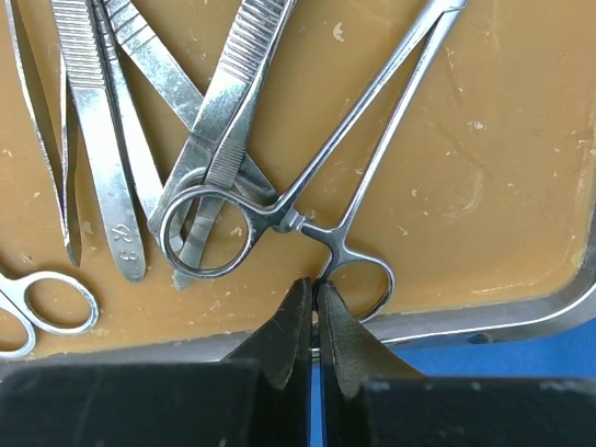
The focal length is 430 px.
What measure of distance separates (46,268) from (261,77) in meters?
0.099

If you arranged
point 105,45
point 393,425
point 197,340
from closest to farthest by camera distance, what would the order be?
point 393,425 < point 105,45 < point 197,340

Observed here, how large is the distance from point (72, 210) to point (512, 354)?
16.5 cm

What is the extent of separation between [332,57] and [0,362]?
0.162 metres

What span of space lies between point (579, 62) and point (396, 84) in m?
0.051

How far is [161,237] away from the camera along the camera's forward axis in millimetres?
137

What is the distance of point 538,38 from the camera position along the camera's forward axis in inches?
4.46

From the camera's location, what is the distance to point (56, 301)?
155 mm

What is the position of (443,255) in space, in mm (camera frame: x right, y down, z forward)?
(49, 11, 143)

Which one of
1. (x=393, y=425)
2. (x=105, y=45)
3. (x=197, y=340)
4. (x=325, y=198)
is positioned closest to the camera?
(x=393, y=425)

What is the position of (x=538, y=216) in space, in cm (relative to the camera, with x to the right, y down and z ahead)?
(7.8, -0.2, 13.6)

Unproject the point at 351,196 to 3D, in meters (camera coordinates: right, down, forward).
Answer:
(0.017, -0.008, 0.136)

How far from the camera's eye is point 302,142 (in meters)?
0.129

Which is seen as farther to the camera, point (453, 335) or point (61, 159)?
point (453, 335)

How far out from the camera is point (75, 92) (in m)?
0.119

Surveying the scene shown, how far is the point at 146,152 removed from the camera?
0.422 feet

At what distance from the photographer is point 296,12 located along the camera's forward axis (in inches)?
4.45

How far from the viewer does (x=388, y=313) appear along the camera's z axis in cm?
15.5

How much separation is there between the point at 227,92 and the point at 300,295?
0.060 meters

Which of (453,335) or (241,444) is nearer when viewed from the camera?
(241,444)

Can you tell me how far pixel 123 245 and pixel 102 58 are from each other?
58mm

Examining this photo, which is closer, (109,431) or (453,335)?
(109,431)

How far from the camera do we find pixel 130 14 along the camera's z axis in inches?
4.44
